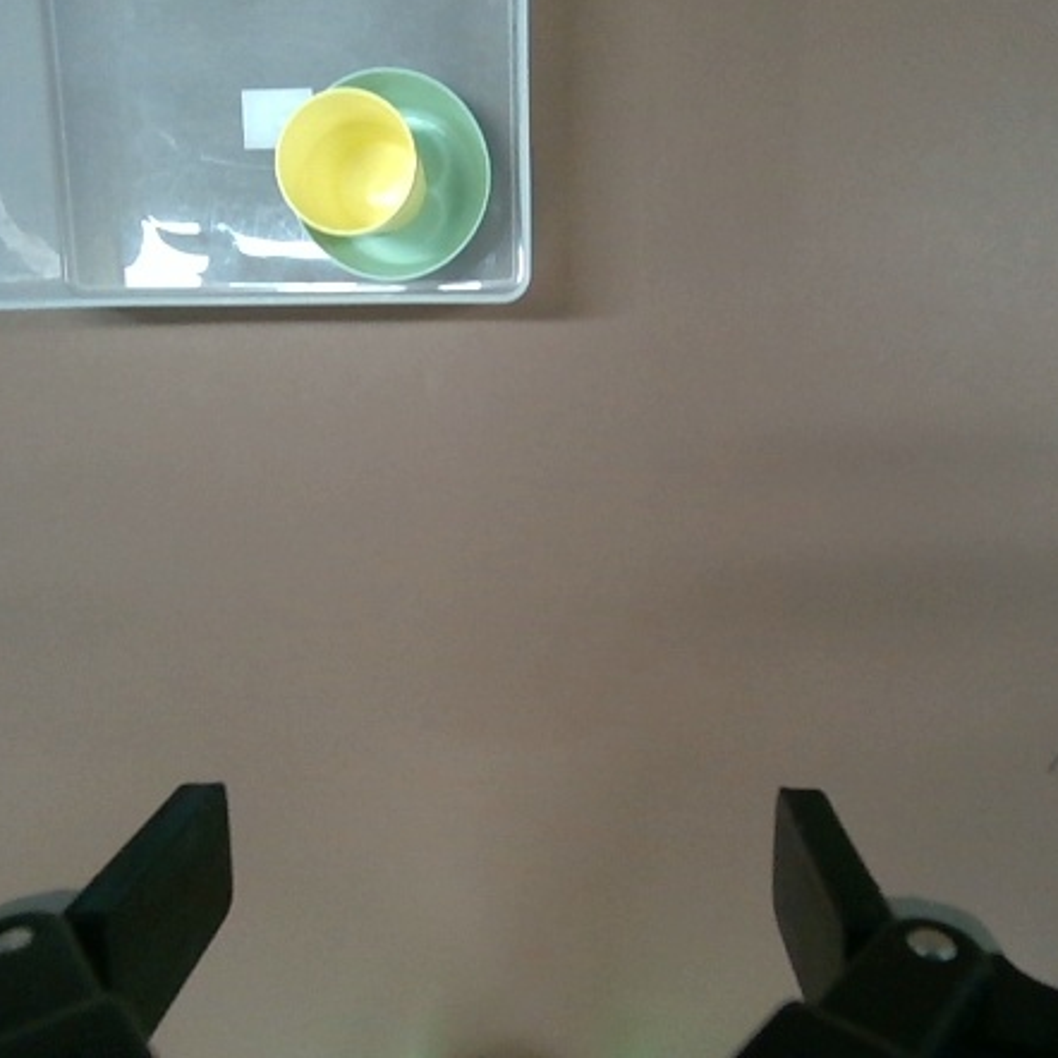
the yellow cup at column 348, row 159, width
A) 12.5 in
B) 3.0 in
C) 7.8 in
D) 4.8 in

B

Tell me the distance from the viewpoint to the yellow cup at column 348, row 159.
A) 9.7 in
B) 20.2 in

B

